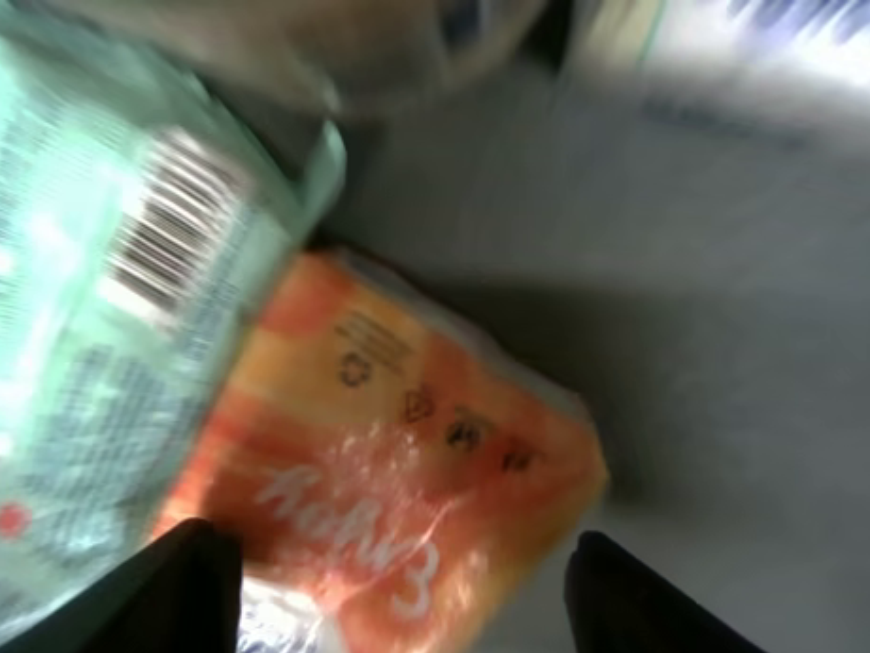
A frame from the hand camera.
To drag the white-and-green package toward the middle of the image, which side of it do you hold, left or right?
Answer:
Right
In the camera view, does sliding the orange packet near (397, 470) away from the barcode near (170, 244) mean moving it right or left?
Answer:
Right
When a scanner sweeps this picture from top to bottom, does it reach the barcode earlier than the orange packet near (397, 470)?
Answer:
Yes
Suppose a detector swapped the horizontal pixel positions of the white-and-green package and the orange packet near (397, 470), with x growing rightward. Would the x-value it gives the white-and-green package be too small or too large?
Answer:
Too large
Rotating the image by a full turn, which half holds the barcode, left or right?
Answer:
Left
